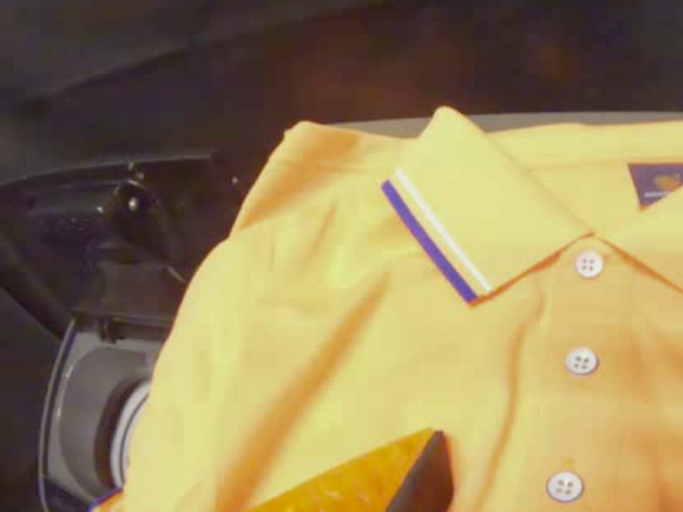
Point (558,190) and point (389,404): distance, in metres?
0.114

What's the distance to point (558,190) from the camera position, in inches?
7.5

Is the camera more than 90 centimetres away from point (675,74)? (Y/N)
N

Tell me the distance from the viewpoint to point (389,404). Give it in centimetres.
15.2

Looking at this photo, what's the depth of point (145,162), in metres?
0.356

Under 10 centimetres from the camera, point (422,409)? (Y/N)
N

